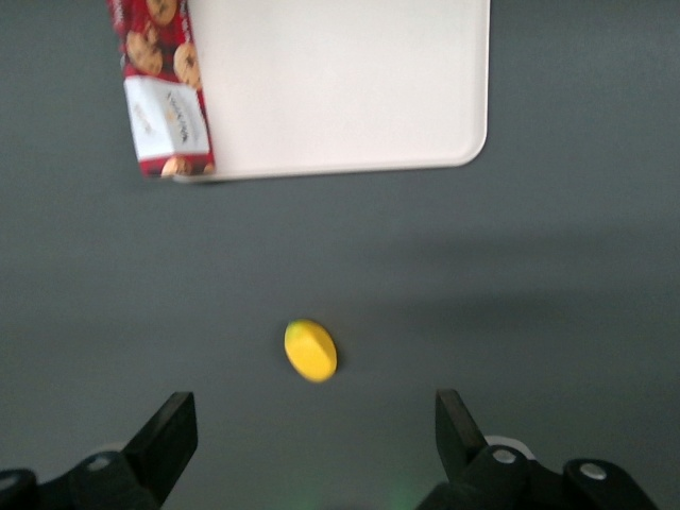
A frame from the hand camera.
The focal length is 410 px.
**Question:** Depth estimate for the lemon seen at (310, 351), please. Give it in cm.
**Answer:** 50.6 cm

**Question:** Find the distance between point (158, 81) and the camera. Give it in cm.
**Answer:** 40.5 cm

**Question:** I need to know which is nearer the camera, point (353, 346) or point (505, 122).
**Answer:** point (505, 122)

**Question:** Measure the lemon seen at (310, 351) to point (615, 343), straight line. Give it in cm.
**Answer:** 37.9 cm

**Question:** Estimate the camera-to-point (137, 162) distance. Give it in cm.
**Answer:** 49.3 cm

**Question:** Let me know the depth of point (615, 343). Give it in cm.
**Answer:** 50.9 cm

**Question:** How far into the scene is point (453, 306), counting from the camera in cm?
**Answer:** 51.2 cm

